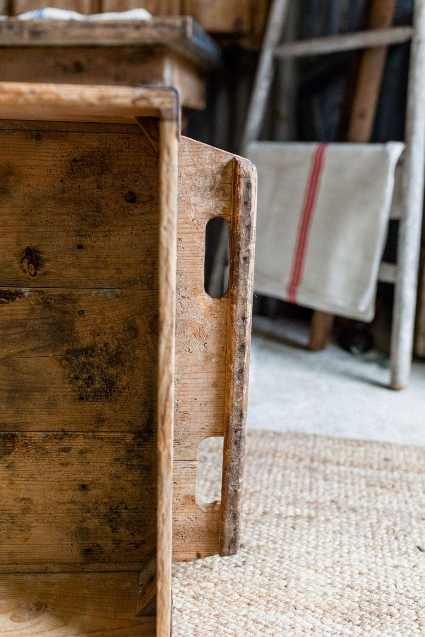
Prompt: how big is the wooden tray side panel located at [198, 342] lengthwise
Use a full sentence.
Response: The span of the wooden tray side panel located at [198, 342] along its longest direction is 45.0 cm.

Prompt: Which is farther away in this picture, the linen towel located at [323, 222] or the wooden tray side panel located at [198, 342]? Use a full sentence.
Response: Between the linen towel located at [323, 222] and the wooden tray side panel located at [198, 342], the more distant from the lens is the linen towel.

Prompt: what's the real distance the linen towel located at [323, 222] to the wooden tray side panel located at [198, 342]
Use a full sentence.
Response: The estimated distance from the wooden tray side panel located at [198, 342] to the linen towel located at [323, 222] is 69.9 cm.

